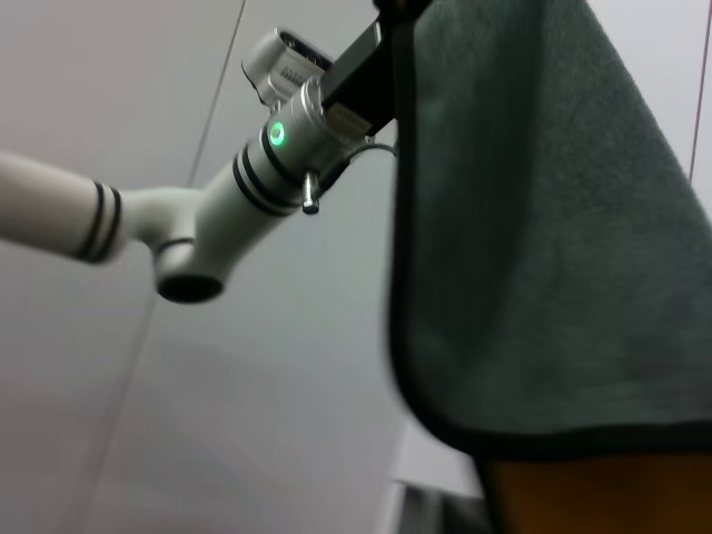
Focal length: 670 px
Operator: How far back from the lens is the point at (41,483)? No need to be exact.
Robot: 26 in
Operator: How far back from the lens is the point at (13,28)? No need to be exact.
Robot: 27 in
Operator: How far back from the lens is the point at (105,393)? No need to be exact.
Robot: 28 in
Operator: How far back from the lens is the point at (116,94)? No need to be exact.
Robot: 29 in
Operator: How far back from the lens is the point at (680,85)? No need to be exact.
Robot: 29 in
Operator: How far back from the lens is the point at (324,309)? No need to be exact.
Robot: 34 in
